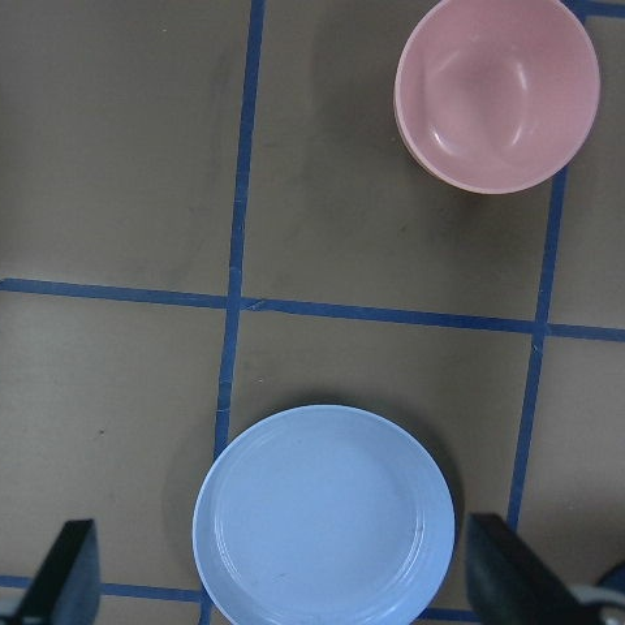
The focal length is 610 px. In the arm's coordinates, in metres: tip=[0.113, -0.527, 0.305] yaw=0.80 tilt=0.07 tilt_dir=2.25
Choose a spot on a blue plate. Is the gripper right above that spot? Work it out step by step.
Blue plate: pixel (324, 514)
Going straight down, the gripper lands at: (246, 371)
Gap right in the image ≈ 0.060 m
Gap up in the image ≈ -0.116 m
Image right, in the arm's axes = (cos(yaw), sin(yaw)) = (cos(0.80), sin(0.80)) = (0.697, 0.717)
Image up, in the arm's axes = (-sin(yaw), cos(yaw)) = (-0.717, 0.697)
Move = gap right × image right + gap up × image up = 0.060 × (0.697, 0.717) + (-0.116) × (-0.717, 0.697) = (0.125, -0.038) m
New position = tip + move = (0.113, -0.527) + (0.125, -0.038) = (0.238, -0.565) m
Distance to move = √(0.125² + (-0.038)²) = 0.131 m
Lined up (within 0.02 m)? 0.131 ≥ 0.02, so no
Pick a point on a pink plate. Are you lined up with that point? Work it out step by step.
Pink plate: pixel (498, 78)
Going straight down, the gripper lands at: (246, 371)
Gap right in the image ≈ 0.188 m
Gap up in the image ≈ 0.214 m
Image right, in the arm's axes = (cos(yaw), sin(yaw)) = (cos(0.80), sin(0.80)) = (0.697, 0.717)
Image up, in the arm's axes = (-sin(yaw), cos(yaw)) = (-0.717, 0.697)
Move = gap right × image right + gap up × image up = 0.188 × (0.697, 0.717) + 0.214 × (-0.717, 0.697) = (-0.022, 0.284) m
New position = tip + move = (0.113, -0.527) + (-0.022, 0.284) = (0.091, -0.243) m
Distance to move = √((-0.022)² + 0.284²) = 0.285 m
Lined up (within 0.02 m)? 0.285 ≥ 0.02, so no
